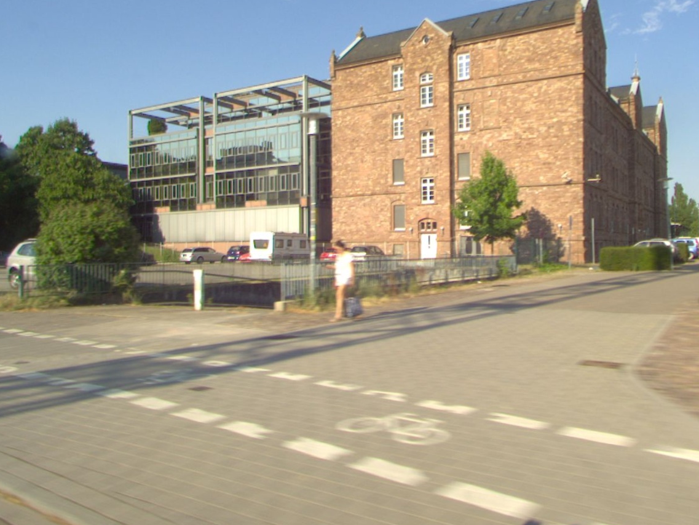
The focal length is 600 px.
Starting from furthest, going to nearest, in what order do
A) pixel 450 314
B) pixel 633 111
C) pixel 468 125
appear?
pixel 633 111, pixel 468 125, pixel 450 314

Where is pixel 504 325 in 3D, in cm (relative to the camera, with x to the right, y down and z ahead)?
(295, 114, 1137)

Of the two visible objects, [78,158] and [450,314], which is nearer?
[450,314]

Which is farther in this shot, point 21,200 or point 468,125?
point 21,200

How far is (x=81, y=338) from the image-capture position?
36.6 feet

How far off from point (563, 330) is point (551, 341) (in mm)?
1240

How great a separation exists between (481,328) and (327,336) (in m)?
2.82

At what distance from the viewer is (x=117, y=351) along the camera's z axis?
9649mm

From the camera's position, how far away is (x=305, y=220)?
187 feet

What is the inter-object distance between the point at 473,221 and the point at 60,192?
4250 cm

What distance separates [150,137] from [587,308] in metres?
63.4

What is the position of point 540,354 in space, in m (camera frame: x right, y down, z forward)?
(2.74, 1.27, 8.56)

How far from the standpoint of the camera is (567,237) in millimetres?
43241

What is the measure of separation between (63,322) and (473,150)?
3856cm

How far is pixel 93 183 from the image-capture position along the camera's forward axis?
2540 inches

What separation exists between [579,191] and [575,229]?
2.68 metres

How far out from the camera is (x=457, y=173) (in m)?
48.1

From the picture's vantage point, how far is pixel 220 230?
206 feet

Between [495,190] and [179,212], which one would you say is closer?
[495,190]

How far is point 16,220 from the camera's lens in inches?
2649

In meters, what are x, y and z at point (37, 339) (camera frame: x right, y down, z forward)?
(-5.53, 1.31, 11.14)

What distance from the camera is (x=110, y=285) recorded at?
18.2m

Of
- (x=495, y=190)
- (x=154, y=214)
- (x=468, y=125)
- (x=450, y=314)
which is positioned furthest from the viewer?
(x=154, y=214)
